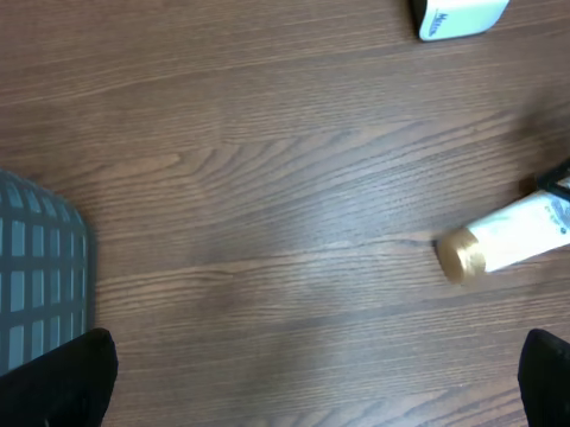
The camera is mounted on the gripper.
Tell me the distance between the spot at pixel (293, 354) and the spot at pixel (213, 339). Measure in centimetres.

Straight line: 8.2 centimetres.

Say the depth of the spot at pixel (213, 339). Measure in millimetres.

Looks like 392 millimetres.

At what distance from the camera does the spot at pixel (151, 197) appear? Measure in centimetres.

41.5 centimetres.

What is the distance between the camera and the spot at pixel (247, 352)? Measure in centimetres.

Roughly 38.9 centimetres.

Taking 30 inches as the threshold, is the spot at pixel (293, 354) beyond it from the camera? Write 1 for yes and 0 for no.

0

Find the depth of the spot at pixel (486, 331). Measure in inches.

Its depth is about 15.0 inches.

